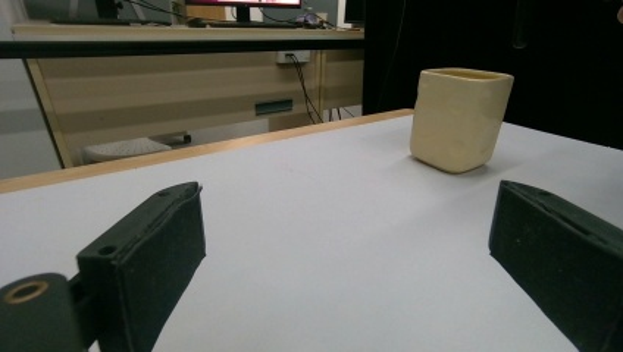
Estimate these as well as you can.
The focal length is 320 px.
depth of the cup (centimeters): 34.2
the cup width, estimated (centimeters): 9.6
